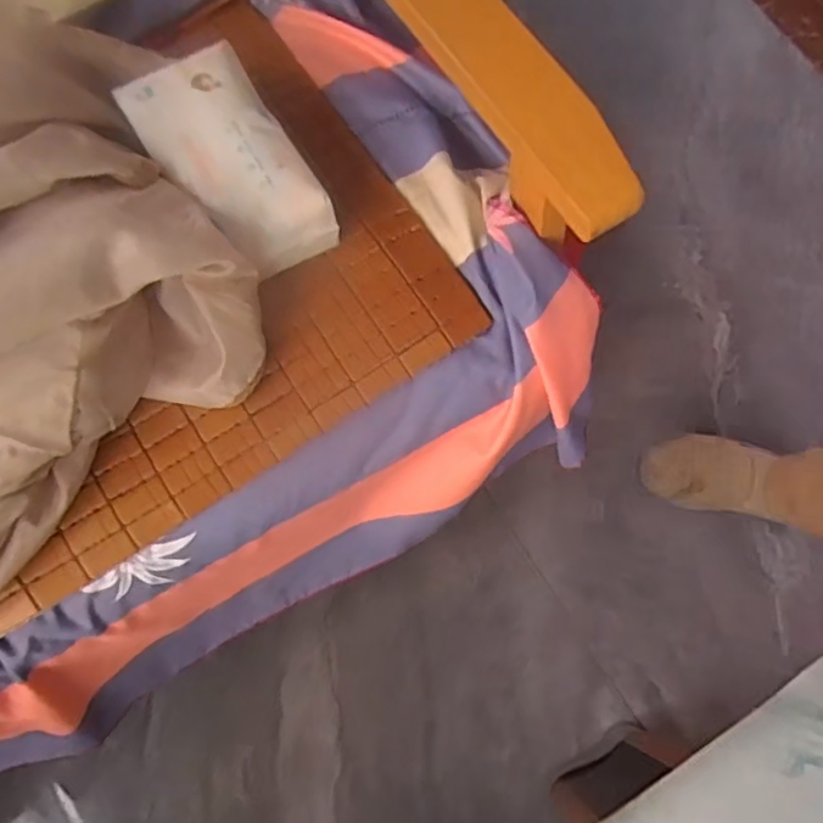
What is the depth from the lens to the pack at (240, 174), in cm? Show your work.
Opposite edges: (166, 65), (297, 264)
Physical size across the line of sight ≈ 19.6 cm
Apparent size = √((297 - 166)² + (264 - 65)²) = 238 px
Focal length ≈ 710 px
Depth = focal length · physical size / apparent size = 710 · 19.6 / 238 = 58.5 cm
